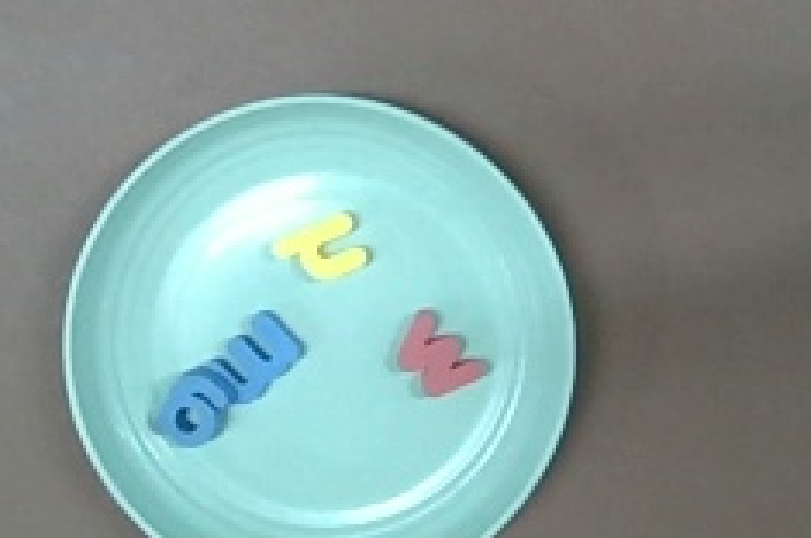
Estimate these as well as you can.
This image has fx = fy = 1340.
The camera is 541 millimetres above the work surface.
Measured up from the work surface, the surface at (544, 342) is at 18 millimetres.
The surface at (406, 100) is 0 millimetres above the work surface.
